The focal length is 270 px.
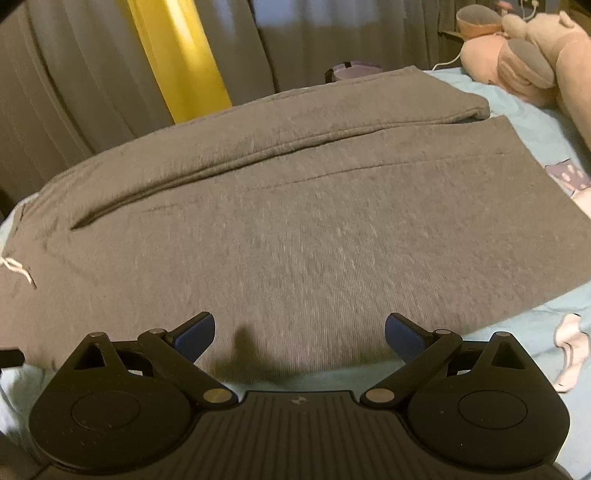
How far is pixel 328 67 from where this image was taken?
104.7cm

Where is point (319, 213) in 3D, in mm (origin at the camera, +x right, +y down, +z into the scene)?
(18, -33, 244)

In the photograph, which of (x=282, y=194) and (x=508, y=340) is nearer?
(x=508, y=340)

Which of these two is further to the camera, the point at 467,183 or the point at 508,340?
the point at 467,183

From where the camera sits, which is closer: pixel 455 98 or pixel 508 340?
pixel 508 340

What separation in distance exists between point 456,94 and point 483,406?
432 millimetres

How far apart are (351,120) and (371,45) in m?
1.065

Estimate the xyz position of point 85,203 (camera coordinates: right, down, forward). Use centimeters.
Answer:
(-29.1, -6.5, 28.8)

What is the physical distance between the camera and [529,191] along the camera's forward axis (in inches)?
8.40

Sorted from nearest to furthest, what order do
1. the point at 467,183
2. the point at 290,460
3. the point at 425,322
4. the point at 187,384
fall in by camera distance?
1. the point at 290,460
2. the point at 187,384
3. the point at 425,322
4. the point at 467,183

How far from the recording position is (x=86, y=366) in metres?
0.063

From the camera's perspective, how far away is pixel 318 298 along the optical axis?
198 millimetres

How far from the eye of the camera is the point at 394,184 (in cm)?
24.9

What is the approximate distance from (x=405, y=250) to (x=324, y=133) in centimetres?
17.4

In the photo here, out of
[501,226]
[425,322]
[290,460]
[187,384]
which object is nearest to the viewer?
[290,460]

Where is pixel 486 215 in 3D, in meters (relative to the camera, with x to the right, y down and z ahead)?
(0.172, -0.033, 0.209)

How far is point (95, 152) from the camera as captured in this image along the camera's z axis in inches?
39.40

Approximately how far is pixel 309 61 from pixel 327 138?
990 mm

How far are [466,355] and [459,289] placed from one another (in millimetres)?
118

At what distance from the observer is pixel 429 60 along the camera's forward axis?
1.001m

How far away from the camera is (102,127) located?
929 mm

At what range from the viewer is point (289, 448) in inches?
1.66

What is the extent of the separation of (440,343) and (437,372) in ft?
0.051
